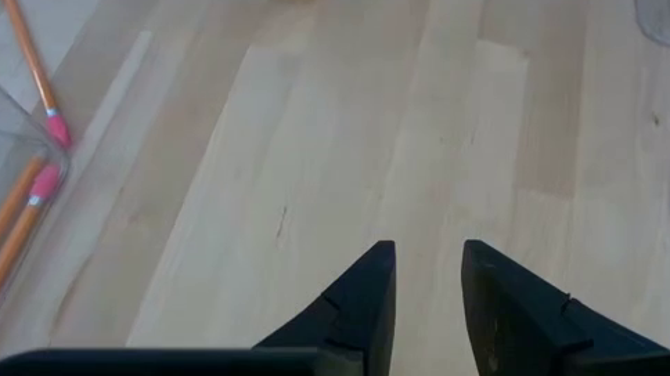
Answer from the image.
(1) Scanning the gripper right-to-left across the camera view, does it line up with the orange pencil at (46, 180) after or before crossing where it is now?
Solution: after
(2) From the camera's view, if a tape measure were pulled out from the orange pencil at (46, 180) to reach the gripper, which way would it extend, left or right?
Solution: right
